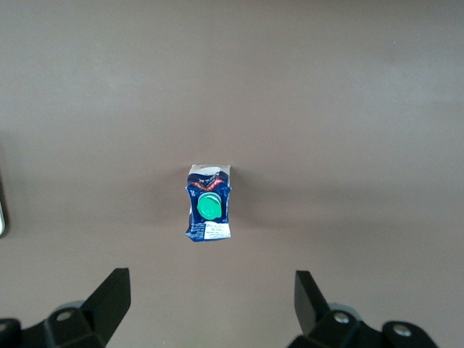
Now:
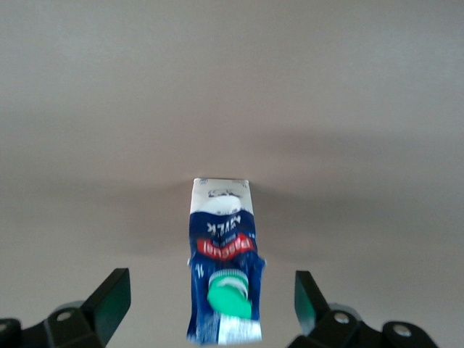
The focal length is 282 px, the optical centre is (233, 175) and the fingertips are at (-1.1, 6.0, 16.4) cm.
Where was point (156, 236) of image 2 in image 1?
[164, 210]
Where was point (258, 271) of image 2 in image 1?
[227, 194]
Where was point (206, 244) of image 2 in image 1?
[197, 183]
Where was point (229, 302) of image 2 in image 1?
[209, 205]
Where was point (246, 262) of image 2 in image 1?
[220, 191]
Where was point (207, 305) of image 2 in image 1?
[197, 212]
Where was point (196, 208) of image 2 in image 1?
[191, 173]
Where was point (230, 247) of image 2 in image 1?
[211, 185]
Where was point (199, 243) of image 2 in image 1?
[192, 182]
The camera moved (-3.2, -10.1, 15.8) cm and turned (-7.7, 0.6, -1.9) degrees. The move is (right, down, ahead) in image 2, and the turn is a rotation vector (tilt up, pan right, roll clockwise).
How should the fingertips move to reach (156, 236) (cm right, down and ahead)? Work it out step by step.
In image 1: (164, 210)
Lens distortion: small
With the camera's turn undone = (164, 210) rotated by (7.7, -0.6, 1.9) degrees = (161, 170)
Parallax in y = 170 - 236 = -66 px
Pixels from centre = 170 - 175 = -5 px
Depth = (focal length · move down - pixels from centre · move ahead) / parallax = (282 · (-10.1) - (-5) · 15.8) / (-66) = (-2848.2 - (-79)) / (-66) = -2769.2 / (-66) = 42.0 cm
Right of the camera ≈ -11.6 cm
Down from the camera ≈ 9.2 cm
From the fingertips = (right, down, depth) - fingertips = (-11.6, 9.2, 42.0) - (-1.1, 6.0, 16.4) = (-10.5, 3.2, 25.6) cm
Is that point where the fingertips would close? no
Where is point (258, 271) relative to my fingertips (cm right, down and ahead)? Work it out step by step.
In image 1: (227, 194)
Lens distortion: small
With the camera's turn undone = (227, 194) rotated by (7.7, -0.6, 1.9) degrees = (224, 156)
Parallax in y = 156 - 271 = -115 px
Pixels from centre = 156 - 175 = -19 px
Depth = (focal length · move down - pixels from centre · move ahead) / parallax = (282 · (-10.1) - (-19) · 15.8) / (-115) = (-2848.2 - (-300.2)) / (-115) = -2548 / (-115) = 22.2 cm
Right of the camera = (x - centre x) · depth / focal length = (258 - 233) · 22.2 / 282 = 2.0 cm
Down from the camera = (y - centre y) · depth / focal length = (271 - 175) · 22.2 / 282 = 7.6 cm
From the fingertips = (right, down, depth) - fingertips = (2.0, 7.6, 22.2) - (-1.1, 6.0, 16.4) = (3.1, 1.6, 5.8) cm
Is that point where the fingertips would close? no
